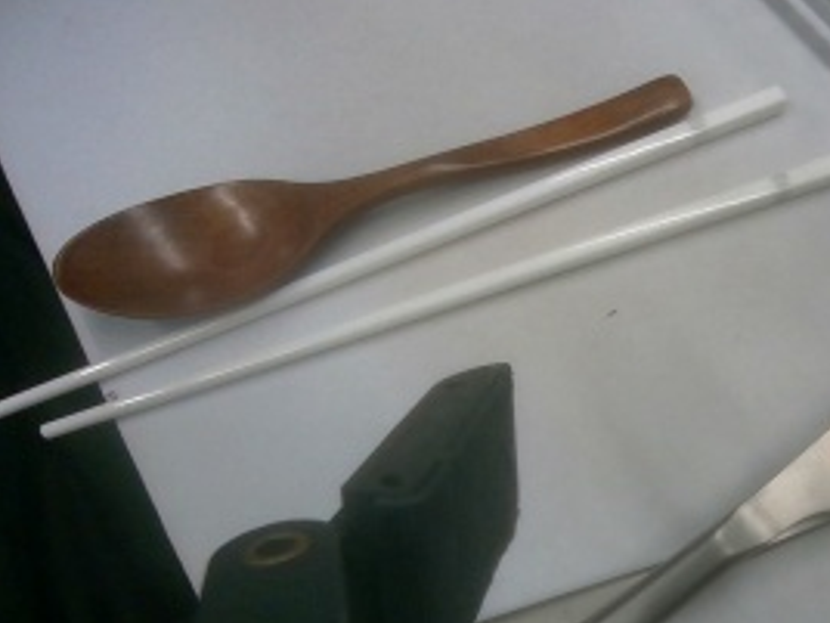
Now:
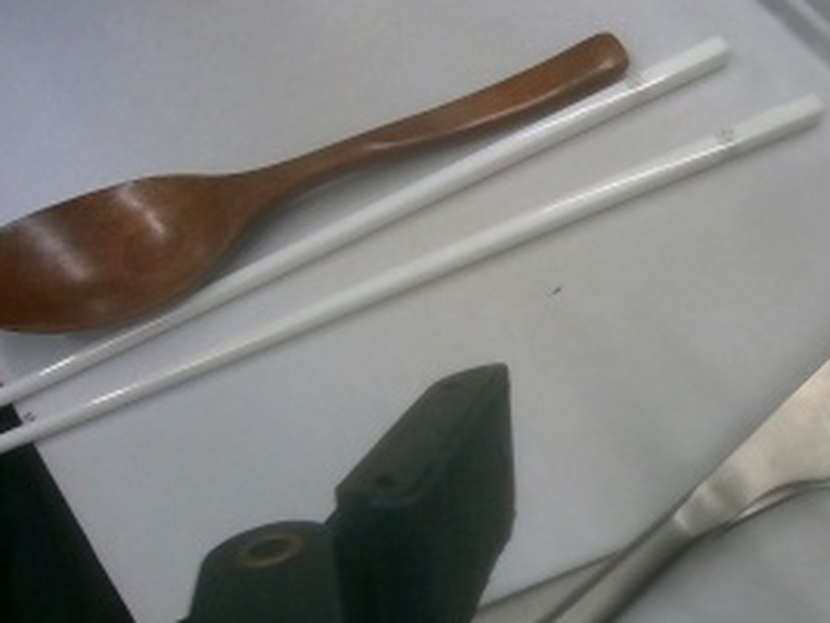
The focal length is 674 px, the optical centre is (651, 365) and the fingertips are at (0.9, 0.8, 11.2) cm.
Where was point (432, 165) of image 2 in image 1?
[502, 188]
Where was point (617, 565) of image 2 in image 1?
[660, 576]
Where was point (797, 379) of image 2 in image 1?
out of view
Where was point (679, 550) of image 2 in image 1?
[718, 567]
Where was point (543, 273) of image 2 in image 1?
[600, 296]
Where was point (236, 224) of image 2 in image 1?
[319, 229]
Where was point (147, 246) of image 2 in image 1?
[233, 243]
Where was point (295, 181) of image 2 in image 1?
[377, 192]
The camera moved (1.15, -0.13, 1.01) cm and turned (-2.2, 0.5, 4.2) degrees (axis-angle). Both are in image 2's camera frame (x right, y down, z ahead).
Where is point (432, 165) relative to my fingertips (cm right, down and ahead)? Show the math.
Match in image 1: (502, 188)
Lens distortion: small
Without the rotation = (502, 188) rotated by (2.2, -0.5, -4.2) degrees = (481, 171)
Disparity in x = 481 - 432 = 49 px
Pixels from centre = 481 - 651 = -170 px
Depth = (focal length × move right - pixels from centre × move ahead) / disparity = (674 × 1.15 - (-170) × 1.01) / 49 = (775.1 - (-171.7)) / 49 = 946.8 / 49 = 19.3 cm
Right of the camera = (x - centre x) × depth / focal length = (432 - 651) × 19.3 / 674 = -6.3 cm
Down from the camera = (y - centre y) × depth / focal length = (165 - 365) × 19.3 / 674 = -5.7 cm
From the fingertips = (right, down, depth) - fingertips = (-6.3, -5.7, 19.3) - (0.9, 0.8, 11.2) = (-7.2, -6.5, 8.1) cm
Between the fingers? no
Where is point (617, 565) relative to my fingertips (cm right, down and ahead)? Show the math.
Match in image 1: (660, 576)
Lens distortion: small
Without the rotation = (660, 576) rotated by (2.2, -0.5, -4.2) degrees = (668, 547)
Disparity in x = 668 - 617 = 51 px
Pixels from centre = 668 - 651 = 17 px
Depth = (focal length × move right - pixels from centre × move ahead) / disparity = (674 × 1.15 - 17 × 1.01) / 51 = (775.1 - 17.17) / 51 = 757.93 / 51 = 14.9 cm
Right of the camera = (x - centre x) × depth / focal length = (617 - 651) × 14.9 / 674 = -0.8 cm
Down from the camera = (y - centre y) × depth / focal length = (565 - 365) × 14.9 / 674 = 4.4 cm
From the fingertips = (right, down, depth) - fingertips = (-0.8, 4.4, 14.9) - (0.9, 0.8, 11.2) = (-1.7, 3.6, 3.7) cm
Between the fingers? no
